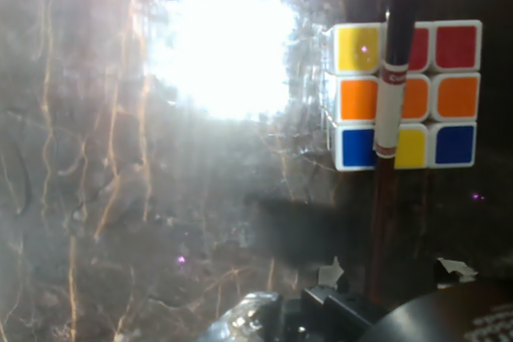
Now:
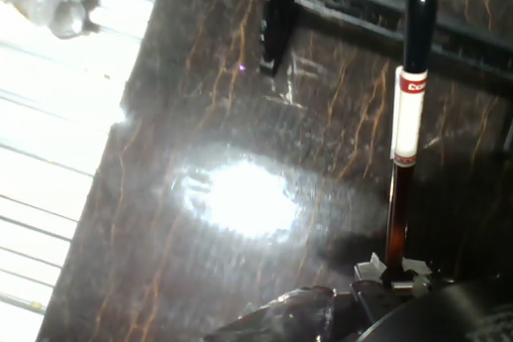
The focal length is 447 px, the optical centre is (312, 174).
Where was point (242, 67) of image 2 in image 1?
out of view
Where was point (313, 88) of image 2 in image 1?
out of view
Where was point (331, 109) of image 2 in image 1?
out of view
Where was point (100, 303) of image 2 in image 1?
[40, 80]
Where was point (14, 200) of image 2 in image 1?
out of view
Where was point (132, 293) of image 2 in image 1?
[95, 51]
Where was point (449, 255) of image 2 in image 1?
out of view
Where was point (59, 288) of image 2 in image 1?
out of view
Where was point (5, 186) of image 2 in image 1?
out of view
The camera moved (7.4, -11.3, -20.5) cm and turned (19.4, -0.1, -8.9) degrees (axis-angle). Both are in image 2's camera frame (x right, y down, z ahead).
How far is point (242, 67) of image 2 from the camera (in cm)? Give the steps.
Same point in image 1: out of view, so can't triangulate
Estimated depth ≈ 44.2 cm
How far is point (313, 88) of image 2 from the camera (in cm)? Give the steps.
Same point in image 1: out of view, so can't triangulate
Estimated depth ≈ 44.2 cm
